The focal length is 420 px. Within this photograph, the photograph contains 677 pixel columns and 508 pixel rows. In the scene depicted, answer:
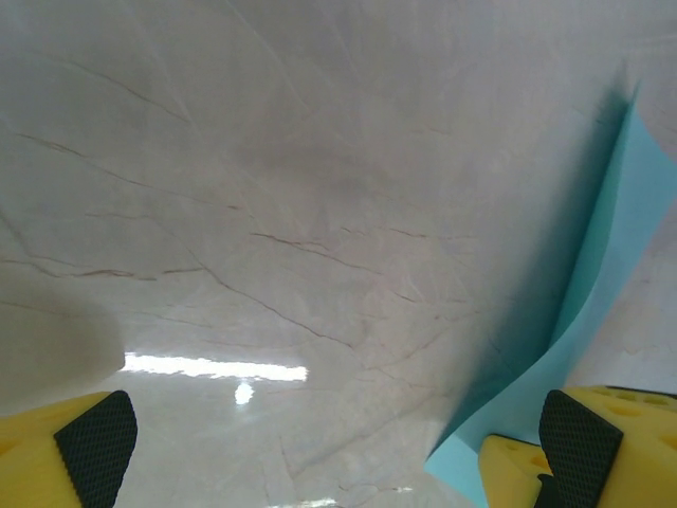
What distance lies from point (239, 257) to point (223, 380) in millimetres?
37

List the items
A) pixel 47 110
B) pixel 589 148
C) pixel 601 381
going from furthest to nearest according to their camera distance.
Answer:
1. pixel 601 381
2. pixel 589 148
3. pixel 47 110

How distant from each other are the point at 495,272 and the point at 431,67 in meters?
0.086

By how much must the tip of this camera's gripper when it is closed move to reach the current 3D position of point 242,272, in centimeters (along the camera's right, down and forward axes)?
(-2.5, -3.1, 2.0)

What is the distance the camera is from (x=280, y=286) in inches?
4.74

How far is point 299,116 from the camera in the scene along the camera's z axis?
0.108 metres

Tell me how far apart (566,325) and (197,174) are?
0.186 meters

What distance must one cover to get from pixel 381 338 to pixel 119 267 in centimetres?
8.8

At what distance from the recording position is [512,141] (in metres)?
0.151

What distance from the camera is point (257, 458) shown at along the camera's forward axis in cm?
13.5

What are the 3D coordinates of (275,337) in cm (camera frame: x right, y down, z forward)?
(-1.7, 2.5, 12.5)

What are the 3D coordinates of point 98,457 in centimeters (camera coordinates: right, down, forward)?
(-4.6, 4.0, 8.1)

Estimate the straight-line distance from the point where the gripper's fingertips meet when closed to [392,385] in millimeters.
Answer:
70

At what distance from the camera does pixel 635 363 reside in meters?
0.275

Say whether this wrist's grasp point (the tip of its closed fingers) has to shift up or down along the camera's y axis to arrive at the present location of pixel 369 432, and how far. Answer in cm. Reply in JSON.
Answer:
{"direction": "down", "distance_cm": 3.3}

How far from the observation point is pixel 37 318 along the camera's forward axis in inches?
3.60

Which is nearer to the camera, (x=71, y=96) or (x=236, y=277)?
(x=71, y=96)

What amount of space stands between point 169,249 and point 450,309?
10.7 centimetres

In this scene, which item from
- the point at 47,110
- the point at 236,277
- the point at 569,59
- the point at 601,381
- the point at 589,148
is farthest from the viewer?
the point at 601,381

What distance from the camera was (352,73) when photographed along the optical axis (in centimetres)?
11.2

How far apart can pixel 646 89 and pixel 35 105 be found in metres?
0.231

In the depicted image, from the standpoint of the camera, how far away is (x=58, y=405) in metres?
0.082

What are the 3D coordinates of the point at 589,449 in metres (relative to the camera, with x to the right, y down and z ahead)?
(0.048, 0.036, 0.077)

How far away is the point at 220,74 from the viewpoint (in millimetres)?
96

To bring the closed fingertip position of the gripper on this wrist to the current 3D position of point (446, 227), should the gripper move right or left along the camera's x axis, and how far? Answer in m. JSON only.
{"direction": "right", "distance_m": 0.040}

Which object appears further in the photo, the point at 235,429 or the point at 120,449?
the point at 235,429

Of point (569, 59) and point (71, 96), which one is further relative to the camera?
point (569, 59)
